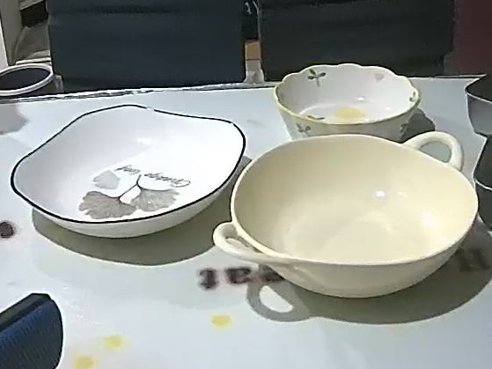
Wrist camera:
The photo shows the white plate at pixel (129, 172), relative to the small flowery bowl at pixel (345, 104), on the left.
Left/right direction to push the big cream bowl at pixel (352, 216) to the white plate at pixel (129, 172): left.
